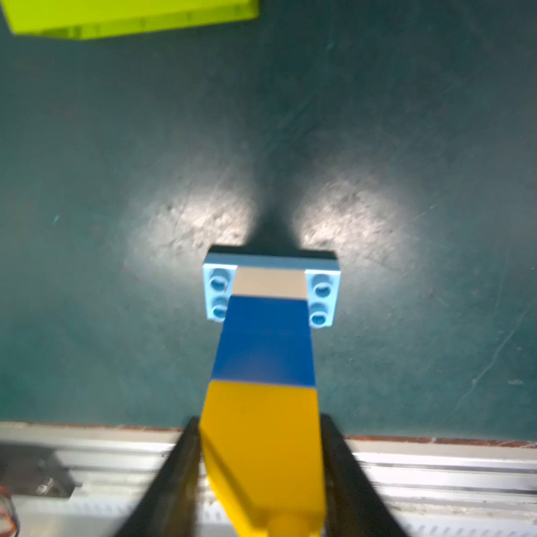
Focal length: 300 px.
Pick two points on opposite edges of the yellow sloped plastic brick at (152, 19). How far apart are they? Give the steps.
Actual span ≈ 6.7 cm
Edges: (7, 19), (243, 19)
Span in the image = 243 - 7 = 236 px
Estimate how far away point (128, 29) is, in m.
0.100
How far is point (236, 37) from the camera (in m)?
0.104
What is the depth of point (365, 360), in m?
0.176
